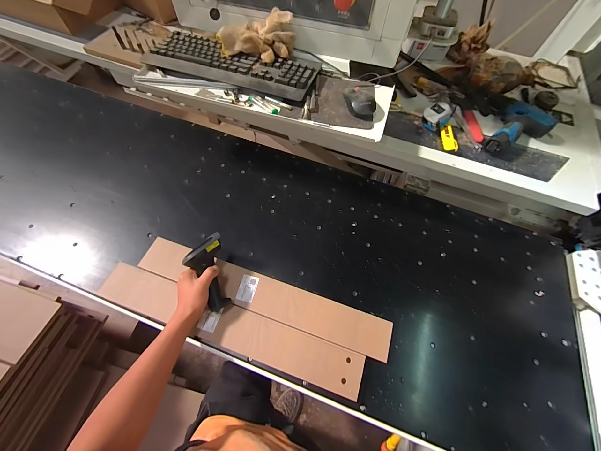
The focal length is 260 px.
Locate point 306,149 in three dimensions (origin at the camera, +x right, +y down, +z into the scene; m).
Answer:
(0.030, -0.365, 1.229)

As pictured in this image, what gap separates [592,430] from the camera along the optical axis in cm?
54.9

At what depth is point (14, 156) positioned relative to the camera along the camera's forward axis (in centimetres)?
75.6

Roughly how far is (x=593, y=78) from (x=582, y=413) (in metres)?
1.35

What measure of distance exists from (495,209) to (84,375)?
6.009 ft

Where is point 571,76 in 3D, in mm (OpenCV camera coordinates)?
(923, -509, 871)

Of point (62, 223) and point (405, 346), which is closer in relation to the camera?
point (405, 346)

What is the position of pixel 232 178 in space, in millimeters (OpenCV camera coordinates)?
(-209, -145, 781)

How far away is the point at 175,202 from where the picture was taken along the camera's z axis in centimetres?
74.1

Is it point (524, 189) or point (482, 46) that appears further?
point (482, 46)

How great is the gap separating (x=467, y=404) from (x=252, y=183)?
29.33 inches

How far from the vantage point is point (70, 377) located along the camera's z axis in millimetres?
1018

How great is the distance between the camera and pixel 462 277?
662 millimetres

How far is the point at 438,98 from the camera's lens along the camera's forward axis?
0.78m

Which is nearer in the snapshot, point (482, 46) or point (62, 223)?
point (62, 223)

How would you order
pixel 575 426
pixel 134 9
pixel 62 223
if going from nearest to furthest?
1. pixel 575 426
2. pixel 62 223
3. pixel 134 9

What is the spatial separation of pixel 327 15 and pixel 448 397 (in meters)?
0.89

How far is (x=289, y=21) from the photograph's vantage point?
0.62m

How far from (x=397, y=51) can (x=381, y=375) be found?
0.75 metres

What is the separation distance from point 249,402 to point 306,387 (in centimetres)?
22.5

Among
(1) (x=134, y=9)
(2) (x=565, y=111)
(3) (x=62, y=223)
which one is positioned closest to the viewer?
(3) (x=62, y=223)

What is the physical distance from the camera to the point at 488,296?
63.9cm

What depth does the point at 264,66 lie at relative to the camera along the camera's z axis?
64.2 cm
